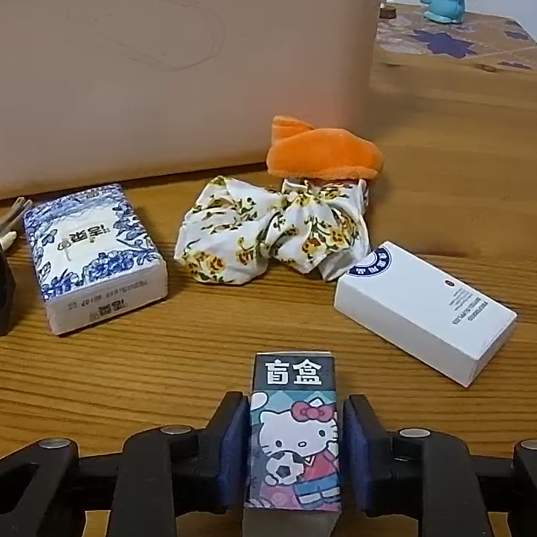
Q1. To centre the blue-white tissue pack in the photo, should the camera be panned left or right?
A. right B. left
A1. B

Q2. Turning the picture a quarter turn clockwise, is the blue-white tissue pack then below or above the floral fabric scrunchie?
A. above B. below
A2. A

Q3. Sorting detections by x descending, would the white flat carton at pixel (x=425, y=310) come after or before an object sitting exactly at the image centre?
A. after B. before
A3. B

Q4. Because of the white flat carton at pixel (x=425, y=310), which side of the frame is the risky lane, right or left?
A. left B. right
A4. B

